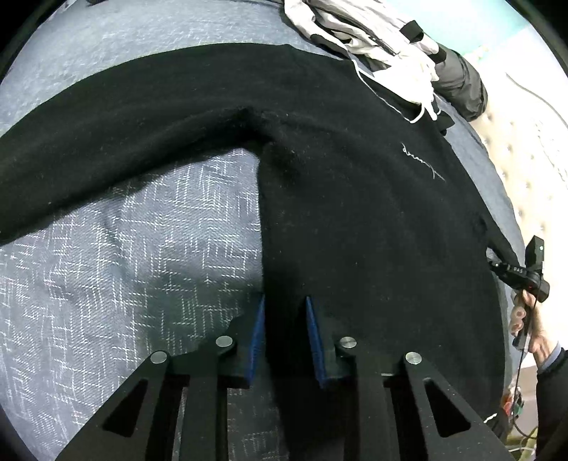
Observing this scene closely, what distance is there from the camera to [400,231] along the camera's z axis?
0.536 ft

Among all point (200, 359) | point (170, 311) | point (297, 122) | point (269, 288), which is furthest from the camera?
point (297, 122)

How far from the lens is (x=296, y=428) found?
95 millimetres

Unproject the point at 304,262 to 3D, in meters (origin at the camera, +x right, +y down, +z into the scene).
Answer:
(0.011, 0.011, 0.121)

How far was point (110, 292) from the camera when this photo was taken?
0.080m

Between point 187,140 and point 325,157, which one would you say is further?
point 325,157

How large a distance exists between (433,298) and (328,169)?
0.149 meters

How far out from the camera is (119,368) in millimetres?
71

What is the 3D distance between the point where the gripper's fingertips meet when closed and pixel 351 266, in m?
0.046

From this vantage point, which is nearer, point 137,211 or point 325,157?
point 137,211

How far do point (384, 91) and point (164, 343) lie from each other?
0.429 m

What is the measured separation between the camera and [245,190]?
0.416ft

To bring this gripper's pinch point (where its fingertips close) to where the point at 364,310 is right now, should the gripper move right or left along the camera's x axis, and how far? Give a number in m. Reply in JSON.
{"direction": "right", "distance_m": 0.052}

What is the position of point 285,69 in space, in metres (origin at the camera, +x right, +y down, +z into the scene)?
(0.000, -0.171, 0.166)

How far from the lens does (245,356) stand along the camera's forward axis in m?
0.072

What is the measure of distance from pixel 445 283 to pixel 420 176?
127 mm

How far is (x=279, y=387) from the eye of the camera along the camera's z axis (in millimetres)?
102

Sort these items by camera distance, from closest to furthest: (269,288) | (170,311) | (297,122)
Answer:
(170,311) < (269,288) < (297,122)

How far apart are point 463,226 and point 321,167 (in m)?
0.253

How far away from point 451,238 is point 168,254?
0.919ft

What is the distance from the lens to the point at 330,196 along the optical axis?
0.139 meters

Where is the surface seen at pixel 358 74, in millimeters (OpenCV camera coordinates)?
(109, -251, 241)

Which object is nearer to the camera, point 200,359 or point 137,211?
point 200,359

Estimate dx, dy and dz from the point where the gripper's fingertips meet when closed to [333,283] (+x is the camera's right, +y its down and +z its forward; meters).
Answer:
(0.029, -0.010, -0.005)

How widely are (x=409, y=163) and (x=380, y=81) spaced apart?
271 mm

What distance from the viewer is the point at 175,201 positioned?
10.7 centimetres

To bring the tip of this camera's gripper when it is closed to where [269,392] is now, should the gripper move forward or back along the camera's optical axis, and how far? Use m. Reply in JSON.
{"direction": "back", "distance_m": 0.030}
